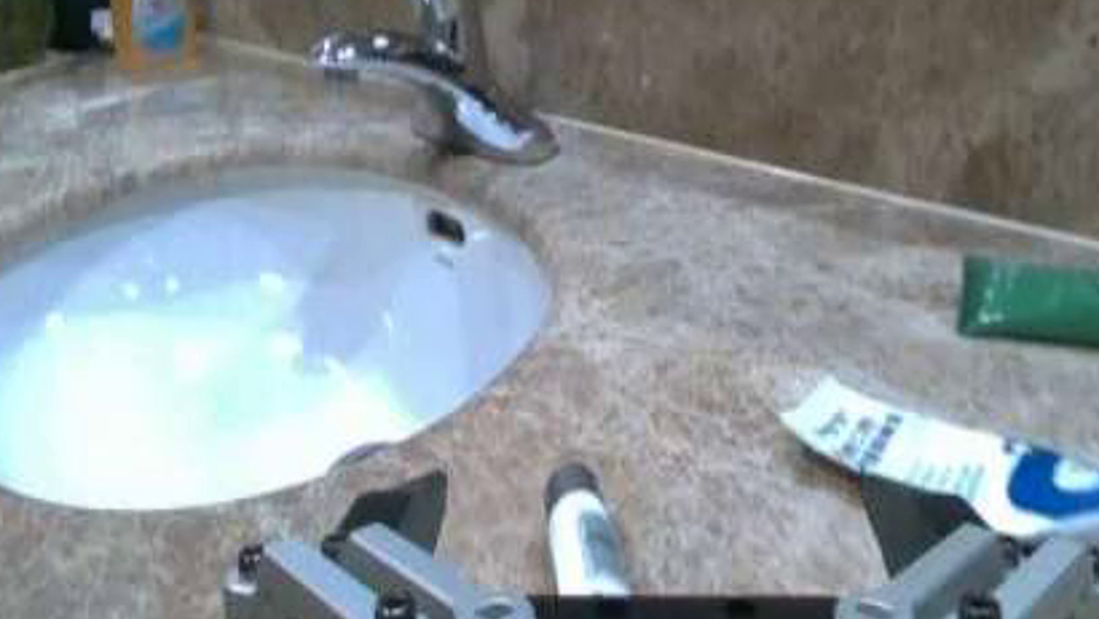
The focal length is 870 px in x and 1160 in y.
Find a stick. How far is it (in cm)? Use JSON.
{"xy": [580, 529], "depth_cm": 29.3}
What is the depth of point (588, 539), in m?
0.288
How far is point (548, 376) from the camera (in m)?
0.412
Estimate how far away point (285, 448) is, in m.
0.419
